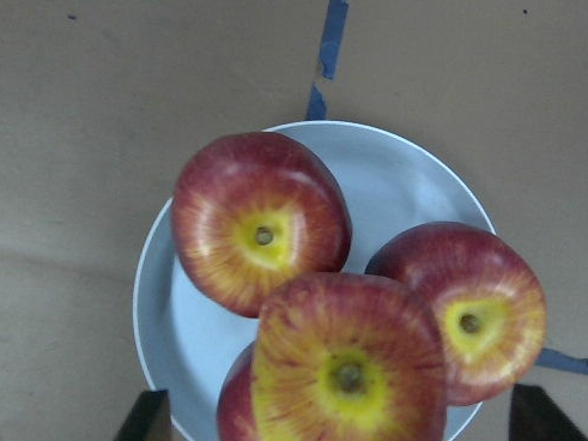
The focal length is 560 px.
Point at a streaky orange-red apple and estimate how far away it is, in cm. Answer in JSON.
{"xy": [347, 385], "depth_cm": 16.1}
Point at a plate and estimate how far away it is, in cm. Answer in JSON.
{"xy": [395, 185], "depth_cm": 28.0}
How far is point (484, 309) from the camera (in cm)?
22.1
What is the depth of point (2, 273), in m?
0.278
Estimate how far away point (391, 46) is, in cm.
27.9
